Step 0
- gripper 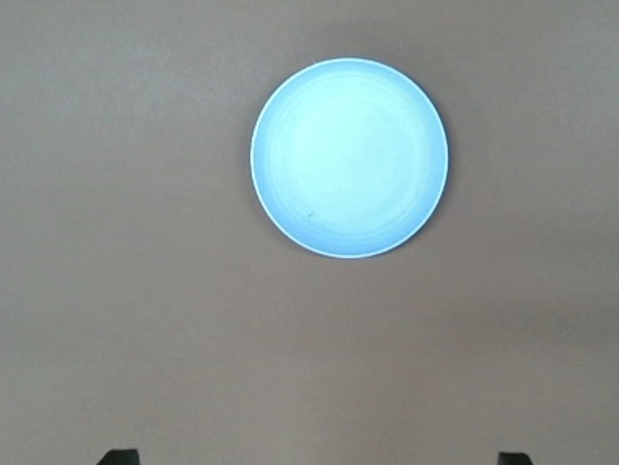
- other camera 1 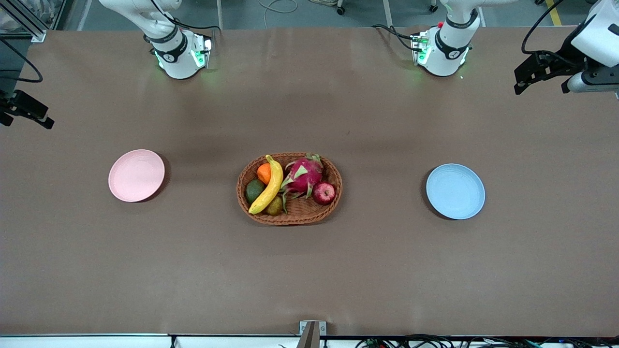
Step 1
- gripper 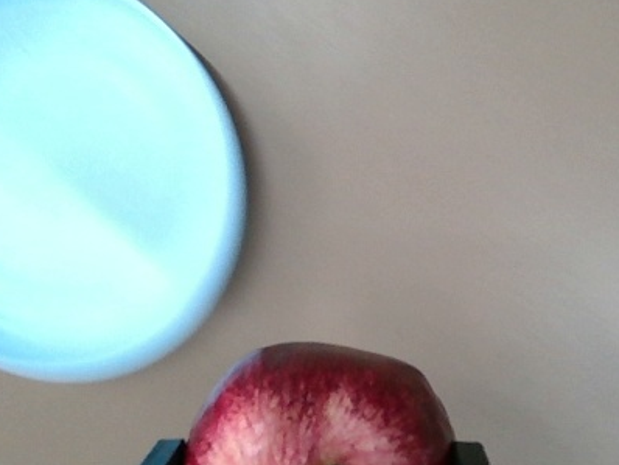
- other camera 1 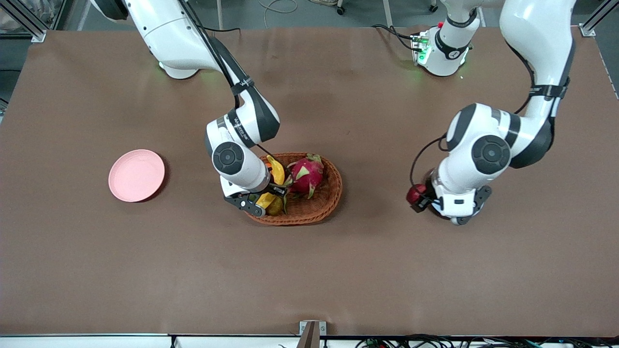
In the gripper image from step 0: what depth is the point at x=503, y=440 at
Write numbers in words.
sixty-six centimetres
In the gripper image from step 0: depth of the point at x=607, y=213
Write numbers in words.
sixty-one centimetres
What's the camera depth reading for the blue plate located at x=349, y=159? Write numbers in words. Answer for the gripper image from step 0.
sixty-three centimetres
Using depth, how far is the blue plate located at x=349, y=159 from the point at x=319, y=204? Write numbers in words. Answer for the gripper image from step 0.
six centimetres
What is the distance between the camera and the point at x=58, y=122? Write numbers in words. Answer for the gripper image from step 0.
sixty-six centimetres
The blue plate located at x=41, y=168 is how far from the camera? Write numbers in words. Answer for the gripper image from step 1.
thirty-two centimetres
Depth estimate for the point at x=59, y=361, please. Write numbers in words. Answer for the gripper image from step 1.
thirty-three centimetres
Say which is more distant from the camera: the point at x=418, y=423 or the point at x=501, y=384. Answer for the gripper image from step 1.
the point at x=501, y=384
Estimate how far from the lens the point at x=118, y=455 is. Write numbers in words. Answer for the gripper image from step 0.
fifteen centimetres
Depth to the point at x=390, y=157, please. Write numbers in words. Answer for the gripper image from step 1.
thirty centimetres
